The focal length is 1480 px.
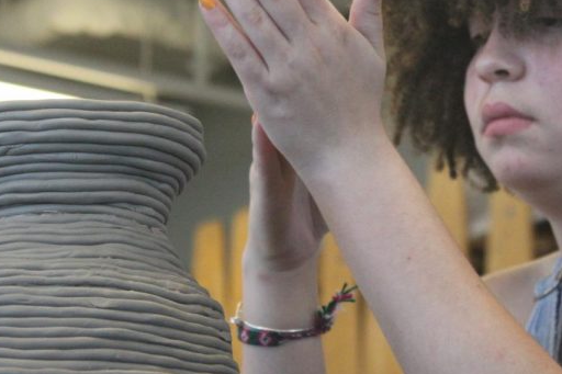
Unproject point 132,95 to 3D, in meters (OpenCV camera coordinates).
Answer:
(-0.52, -0.32, 5.21)

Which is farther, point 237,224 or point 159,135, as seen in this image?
point 237,224

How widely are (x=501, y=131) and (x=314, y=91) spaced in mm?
318

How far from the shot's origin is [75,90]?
16.2 feet

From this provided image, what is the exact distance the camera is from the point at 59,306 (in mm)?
712

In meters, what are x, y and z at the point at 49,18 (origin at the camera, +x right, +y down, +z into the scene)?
(-0.86, -0.63, 5.53)

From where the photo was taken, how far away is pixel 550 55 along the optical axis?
1.11 meters

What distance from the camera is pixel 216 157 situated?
4421mm

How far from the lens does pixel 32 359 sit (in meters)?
0.70

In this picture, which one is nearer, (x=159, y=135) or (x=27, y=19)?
(x=159, y=135)

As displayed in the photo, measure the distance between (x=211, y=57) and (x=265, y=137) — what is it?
4.97m

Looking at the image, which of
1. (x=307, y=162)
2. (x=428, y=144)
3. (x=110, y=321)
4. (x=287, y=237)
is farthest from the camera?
(x=428, y=144)

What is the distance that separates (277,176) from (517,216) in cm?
246

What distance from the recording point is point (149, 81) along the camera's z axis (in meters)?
5.12

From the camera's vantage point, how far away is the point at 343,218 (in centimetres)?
86

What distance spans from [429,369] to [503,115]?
1.04 ft

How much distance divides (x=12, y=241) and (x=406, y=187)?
0.79ft

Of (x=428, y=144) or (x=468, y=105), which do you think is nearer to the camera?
(x=468, y=105)

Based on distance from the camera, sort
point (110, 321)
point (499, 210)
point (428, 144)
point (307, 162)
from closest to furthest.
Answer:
point (110, 321) < point (307, 162) < point (428, 144) < point (499, 210)

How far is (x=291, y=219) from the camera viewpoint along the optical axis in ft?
3.40

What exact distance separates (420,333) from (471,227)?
10.2 ft

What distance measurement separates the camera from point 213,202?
16.4ft

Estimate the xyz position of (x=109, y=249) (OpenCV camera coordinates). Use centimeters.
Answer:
(-9, 3, 75)
